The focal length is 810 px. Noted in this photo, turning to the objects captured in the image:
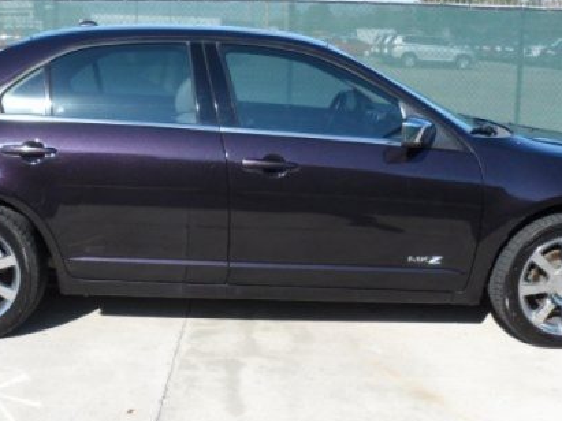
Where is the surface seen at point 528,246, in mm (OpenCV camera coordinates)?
(1331, 195, 4493)

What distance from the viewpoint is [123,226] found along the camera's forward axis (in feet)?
14.2

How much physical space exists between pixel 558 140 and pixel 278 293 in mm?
1947

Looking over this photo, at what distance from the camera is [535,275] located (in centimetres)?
459

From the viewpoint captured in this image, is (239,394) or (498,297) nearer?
(239,394)

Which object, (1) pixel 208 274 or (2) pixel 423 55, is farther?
(2) pixel 423 55

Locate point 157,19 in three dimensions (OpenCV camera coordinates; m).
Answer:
(-1.53, -2.37, 10.01)

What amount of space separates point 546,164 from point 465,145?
17.8 inches

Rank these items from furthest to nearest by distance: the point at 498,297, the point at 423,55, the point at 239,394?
the point at 423,55
the point at 498,297
the point at 239,394

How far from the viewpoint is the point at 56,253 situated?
4342 mm

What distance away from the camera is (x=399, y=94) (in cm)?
447

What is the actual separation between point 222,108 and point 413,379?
5.66 feet

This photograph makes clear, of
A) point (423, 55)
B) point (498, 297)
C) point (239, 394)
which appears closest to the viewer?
point (239, 394)

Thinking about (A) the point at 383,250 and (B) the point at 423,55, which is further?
(B) the point at 423,55

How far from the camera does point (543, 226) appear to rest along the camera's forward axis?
14.7 feet

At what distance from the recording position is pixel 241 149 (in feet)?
14.1

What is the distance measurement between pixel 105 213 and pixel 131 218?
14 centimetres

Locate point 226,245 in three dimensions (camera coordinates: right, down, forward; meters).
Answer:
(-0.30, 0.19, 4.37)

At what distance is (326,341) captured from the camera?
15.0ft

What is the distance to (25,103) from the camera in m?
4.30

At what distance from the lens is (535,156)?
14.9 ft

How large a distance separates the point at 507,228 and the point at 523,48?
647 centimetres

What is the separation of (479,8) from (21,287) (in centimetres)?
751
